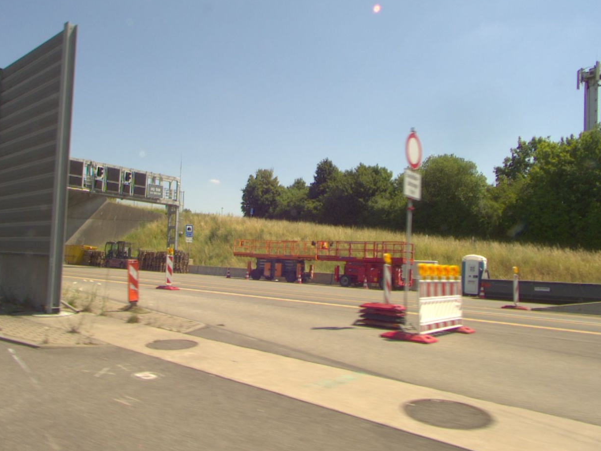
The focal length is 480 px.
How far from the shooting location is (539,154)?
173 feet

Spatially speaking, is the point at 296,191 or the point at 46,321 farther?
the point at 296,191

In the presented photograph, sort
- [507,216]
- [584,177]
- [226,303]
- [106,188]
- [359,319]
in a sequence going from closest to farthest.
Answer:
[359,319] < [226,303] < [106,188] < [584,177] < [507,216]

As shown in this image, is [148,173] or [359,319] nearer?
[359,319]

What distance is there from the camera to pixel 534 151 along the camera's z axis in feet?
195

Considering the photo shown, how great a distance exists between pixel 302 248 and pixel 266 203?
43.0 metres

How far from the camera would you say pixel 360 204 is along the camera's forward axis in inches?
2636

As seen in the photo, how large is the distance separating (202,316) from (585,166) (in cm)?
5005

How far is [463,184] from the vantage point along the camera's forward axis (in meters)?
55.6

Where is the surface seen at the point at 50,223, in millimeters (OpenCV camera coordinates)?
(-5285, -46, 9771)

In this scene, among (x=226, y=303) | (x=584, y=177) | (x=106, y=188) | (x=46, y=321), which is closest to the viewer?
(x=46, y=321)

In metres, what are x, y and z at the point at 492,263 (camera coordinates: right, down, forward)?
(13.08, 2.54, 35.00)

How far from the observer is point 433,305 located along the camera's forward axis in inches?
356

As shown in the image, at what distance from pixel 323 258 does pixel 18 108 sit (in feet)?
81.5

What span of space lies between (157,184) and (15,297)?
36673mm

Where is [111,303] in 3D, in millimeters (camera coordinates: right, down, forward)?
(-4401, 1747, 10879)

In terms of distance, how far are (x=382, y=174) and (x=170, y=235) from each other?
120 feet

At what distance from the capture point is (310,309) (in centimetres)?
1284

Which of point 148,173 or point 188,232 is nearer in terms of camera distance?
point 148,173

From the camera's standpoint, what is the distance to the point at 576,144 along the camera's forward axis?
1913 inches

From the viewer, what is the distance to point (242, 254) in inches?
1463

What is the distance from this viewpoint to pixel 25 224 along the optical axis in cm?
1052

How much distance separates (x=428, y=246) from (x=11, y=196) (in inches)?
1287
